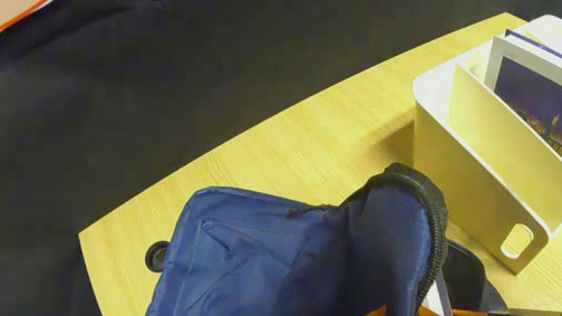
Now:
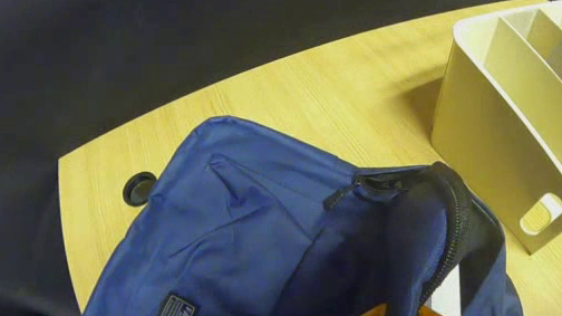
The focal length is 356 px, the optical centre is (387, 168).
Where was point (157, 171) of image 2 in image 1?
[169, 239]
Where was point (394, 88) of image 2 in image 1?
[374, 136]
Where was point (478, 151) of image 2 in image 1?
[454, 191]
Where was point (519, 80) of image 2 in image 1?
[480, 126]
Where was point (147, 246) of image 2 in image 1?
[170, 303]
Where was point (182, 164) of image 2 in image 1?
[184, 232]
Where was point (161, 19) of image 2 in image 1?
[149, 101]
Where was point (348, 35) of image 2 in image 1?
[324, 87]
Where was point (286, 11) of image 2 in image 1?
[261, 77]
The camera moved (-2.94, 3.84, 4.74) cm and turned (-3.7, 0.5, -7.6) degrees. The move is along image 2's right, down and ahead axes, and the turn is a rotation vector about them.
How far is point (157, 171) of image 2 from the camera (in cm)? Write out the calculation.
Same point in image 1: (169, 239)
Lens distortion: too large to triangulate
Estimated depth ≈ 43.3 cm
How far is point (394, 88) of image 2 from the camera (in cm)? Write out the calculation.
Same point in image 1: (374, 136)
Lens distortion: too large to triangulate
Estimated depth ≈ 55.0 cm
